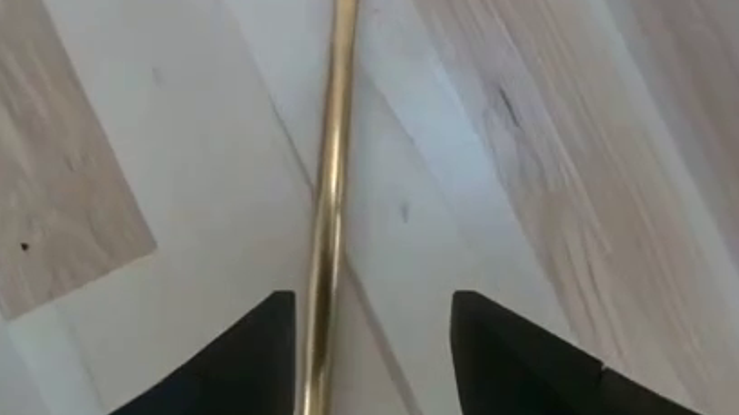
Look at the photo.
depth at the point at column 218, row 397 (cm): 6
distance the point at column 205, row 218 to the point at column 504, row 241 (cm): 7
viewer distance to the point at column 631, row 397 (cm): 7
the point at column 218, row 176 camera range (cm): 14
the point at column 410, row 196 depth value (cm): 14
